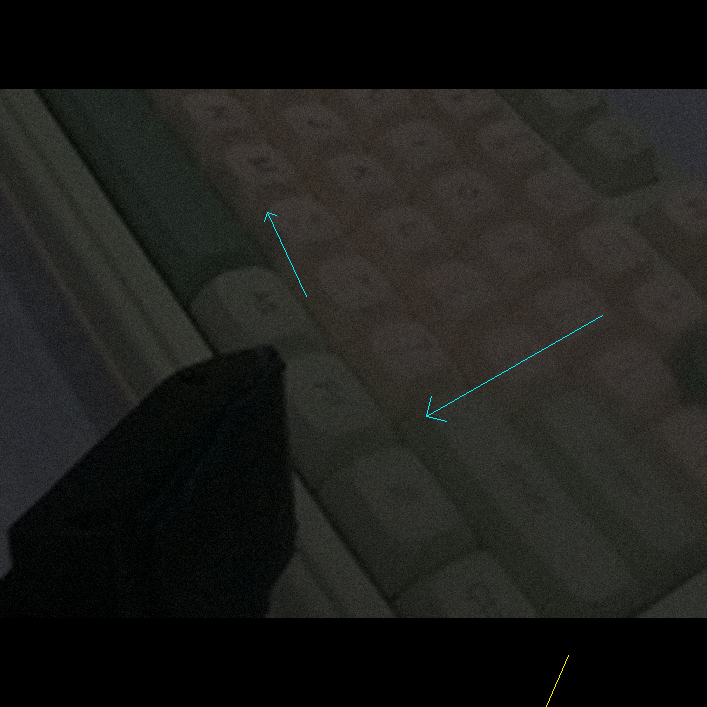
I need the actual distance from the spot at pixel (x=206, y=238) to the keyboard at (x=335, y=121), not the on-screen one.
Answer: A string stretched from the spot at pixel (x=206, y=238) to the keyboard at (x=335, y=121) would measure 0.050 metres.
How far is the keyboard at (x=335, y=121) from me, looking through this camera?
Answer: From where the picture was taken, the keyboard at (x=335, y=121) is about 0.220 metres away.
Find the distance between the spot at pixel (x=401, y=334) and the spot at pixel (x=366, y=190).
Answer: Between the spot at pixel (x=401, y=334) and the spot at pixel (x=366, y=190), the distance is 0.041 metres.
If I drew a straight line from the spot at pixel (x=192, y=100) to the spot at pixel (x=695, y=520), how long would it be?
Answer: From the spot at pixel (x=192, y=100) to the spot at pixel (x=695, y=520) it is 0.139 metres.
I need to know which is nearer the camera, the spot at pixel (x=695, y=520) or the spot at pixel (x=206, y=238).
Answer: Between the spot at pixel (x=695, y=520) and the spot at pixel (x=206, y=238), the one that comes first in depth is the spot at pixel (x=695, y=520).
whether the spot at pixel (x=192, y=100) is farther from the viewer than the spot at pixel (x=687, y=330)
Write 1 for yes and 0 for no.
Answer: 1
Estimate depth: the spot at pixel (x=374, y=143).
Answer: In this image, the depth of the spot at pixel (x=374, y=143) is roughly 0.222 metres.
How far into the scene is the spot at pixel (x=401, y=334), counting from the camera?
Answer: The spot at pixel (x=401, y=334) appears at a camera distance of 0.178 metres.
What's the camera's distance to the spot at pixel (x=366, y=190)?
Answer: From the lens, the spot at pixel (x=366, y=190) is about 0.204 metres away.
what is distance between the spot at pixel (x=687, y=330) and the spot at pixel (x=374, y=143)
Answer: The distance of the spot at pixel (x=687, y=330) from the spot at pixel (x=374, y=143) is about 0.084 metres.
